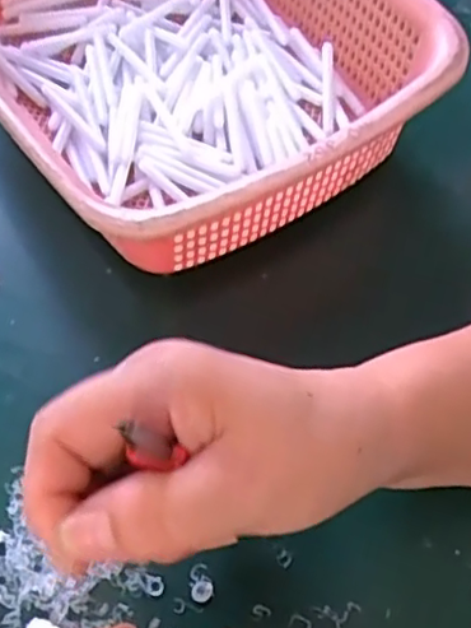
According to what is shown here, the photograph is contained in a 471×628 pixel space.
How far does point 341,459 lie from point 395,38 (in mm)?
273

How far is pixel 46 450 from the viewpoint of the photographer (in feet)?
0.707

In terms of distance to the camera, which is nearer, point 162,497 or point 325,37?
point 162,497

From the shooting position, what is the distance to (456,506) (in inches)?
12.93

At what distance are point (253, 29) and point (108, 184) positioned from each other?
0.471 feet

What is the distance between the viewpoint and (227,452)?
215 millimetres

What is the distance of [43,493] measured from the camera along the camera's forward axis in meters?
0.215

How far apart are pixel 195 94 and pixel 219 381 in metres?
0.275

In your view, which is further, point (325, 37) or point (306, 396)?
point (325, 37)

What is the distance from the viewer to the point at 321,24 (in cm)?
46.7

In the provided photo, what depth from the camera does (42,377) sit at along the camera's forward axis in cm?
37.1

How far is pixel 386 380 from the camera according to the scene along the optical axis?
0.855ft

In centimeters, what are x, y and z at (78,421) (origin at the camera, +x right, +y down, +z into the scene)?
(-4.6, 3.1, 21.4)

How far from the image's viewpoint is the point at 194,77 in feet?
1.524

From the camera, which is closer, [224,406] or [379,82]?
[224,406]

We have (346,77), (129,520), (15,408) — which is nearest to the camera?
(129,520)

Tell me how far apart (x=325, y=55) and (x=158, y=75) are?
0.098 meters

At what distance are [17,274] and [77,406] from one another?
20.9 cm

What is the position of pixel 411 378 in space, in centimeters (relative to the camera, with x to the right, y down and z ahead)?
(6.3, 2.4, 26.4)

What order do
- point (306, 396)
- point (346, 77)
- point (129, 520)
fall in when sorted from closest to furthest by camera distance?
1. point (129, 520)
2. point (306, 396)
3. point (346, 77)

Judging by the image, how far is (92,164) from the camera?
42.8 centimetres

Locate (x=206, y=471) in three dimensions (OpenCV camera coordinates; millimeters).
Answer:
(-8, 46, 212)

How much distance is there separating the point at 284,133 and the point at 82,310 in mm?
152
